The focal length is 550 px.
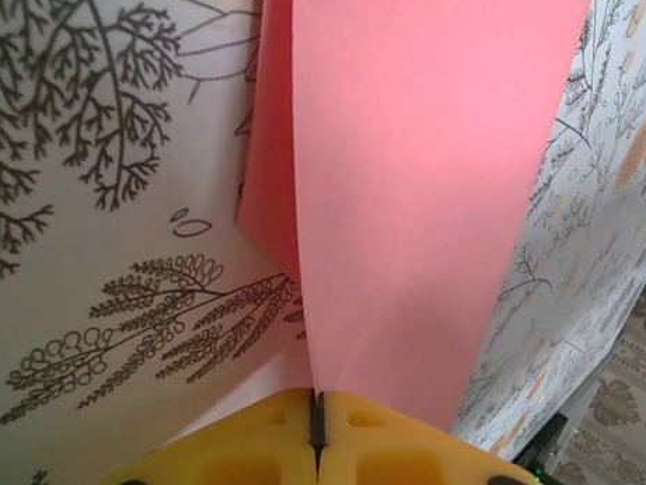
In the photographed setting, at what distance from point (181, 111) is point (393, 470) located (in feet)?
0.174

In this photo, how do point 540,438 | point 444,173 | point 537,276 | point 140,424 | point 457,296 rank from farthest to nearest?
point 540,438
point 537,276
point 457,296
point 444,173
point 140,424

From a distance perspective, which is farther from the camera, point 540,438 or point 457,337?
point 540,438

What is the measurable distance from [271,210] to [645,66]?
0.191 meters

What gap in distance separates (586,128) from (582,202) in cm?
5.0

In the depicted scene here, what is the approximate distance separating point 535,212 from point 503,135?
0.078 metres

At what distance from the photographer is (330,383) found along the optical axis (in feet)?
0.350

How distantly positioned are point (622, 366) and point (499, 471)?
717 mm

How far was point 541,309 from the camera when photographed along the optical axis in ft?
0.861

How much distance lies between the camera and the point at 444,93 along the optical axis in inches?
3.89

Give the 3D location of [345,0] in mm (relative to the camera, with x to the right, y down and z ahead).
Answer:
(3, -34, 74)

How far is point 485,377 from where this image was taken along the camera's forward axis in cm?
24.2

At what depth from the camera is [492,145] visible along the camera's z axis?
118mm

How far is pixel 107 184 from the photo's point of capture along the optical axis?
62 millimetres

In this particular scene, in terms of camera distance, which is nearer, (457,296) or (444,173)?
(444,173)

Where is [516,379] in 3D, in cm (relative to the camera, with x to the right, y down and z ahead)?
(10.2, 7.2, 29.5)

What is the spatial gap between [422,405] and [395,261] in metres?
0.059

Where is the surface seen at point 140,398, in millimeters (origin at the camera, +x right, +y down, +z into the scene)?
(-28, 24, 83)

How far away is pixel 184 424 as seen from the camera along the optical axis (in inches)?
3.71

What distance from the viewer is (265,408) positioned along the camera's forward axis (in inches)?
3.28

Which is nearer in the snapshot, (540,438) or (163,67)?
(163,67)

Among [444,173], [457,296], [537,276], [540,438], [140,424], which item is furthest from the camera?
[540,438]

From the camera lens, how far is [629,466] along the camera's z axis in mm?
699
